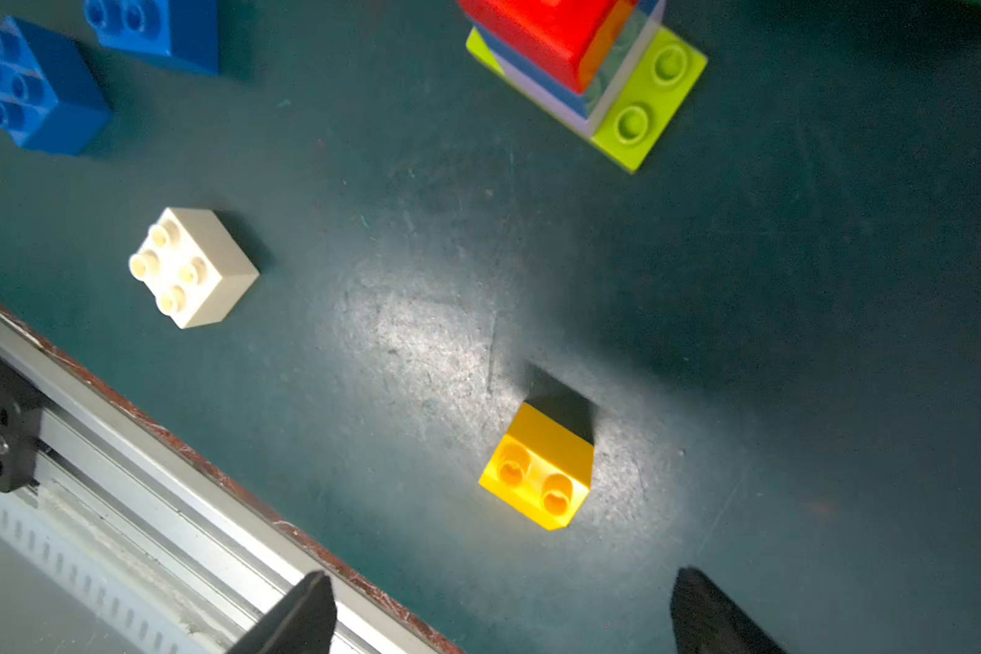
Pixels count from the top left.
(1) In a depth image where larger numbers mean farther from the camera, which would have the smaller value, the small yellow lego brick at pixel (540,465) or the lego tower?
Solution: the lego tower
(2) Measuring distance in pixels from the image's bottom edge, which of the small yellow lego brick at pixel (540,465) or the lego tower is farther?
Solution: the lego tower
